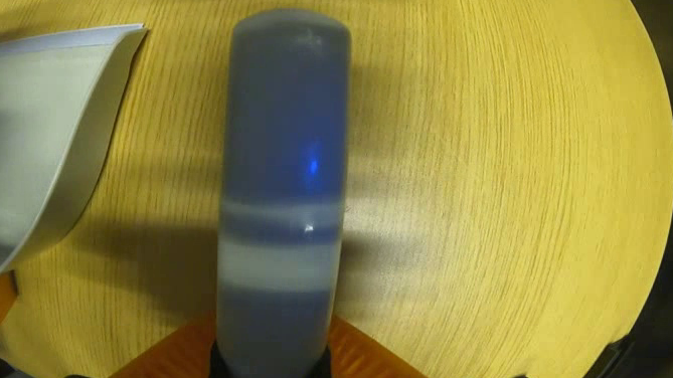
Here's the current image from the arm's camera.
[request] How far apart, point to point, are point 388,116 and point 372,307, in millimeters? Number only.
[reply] 102
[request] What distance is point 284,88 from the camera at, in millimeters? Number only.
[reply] 85
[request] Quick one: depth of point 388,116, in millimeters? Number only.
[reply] 142
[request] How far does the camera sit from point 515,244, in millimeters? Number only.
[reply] 154
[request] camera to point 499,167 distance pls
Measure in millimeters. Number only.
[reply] 150
